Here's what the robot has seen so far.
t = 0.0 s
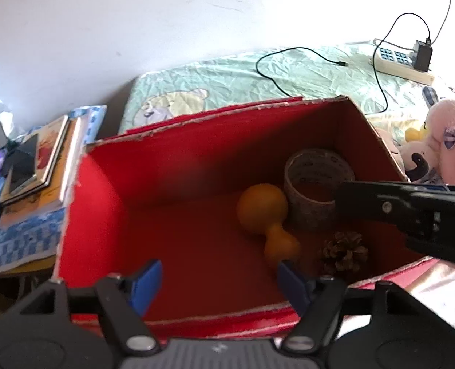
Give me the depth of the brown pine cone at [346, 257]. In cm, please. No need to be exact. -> 24
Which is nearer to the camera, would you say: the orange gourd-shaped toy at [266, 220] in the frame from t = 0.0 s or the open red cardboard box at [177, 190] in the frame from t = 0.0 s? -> orange gourd-shaped toy
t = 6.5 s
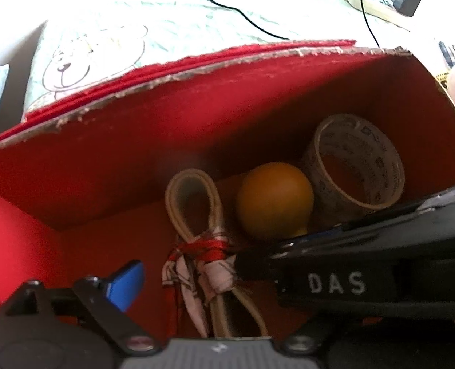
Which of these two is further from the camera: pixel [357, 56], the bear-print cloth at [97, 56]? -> bear-print cloth at [97, 56]
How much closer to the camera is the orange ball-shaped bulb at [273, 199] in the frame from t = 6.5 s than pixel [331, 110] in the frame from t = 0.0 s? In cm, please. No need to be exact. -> 10
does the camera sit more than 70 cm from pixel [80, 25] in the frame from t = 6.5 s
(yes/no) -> no
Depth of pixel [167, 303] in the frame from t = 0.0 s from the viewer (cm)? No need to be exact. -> 27
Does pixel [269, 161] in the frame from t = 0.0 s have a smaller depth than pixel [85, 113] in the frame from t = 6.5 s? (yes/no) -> no
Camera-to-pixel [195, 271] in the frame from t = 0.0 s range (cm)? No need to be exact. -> 29
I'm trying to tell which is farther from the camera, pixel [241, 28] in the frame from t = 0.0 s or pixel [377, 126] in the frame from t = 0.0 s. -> pixel [241, 28] in the frame from t = 0.0 s
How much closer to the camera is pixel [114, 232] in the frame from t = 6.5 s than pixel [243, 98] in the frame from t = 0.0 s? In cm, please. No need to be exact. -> 29
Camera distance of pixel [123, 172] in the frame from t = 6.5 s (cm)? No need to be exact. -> 16
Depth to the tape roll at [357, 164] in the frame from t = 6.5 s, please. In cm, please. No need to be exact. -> 23
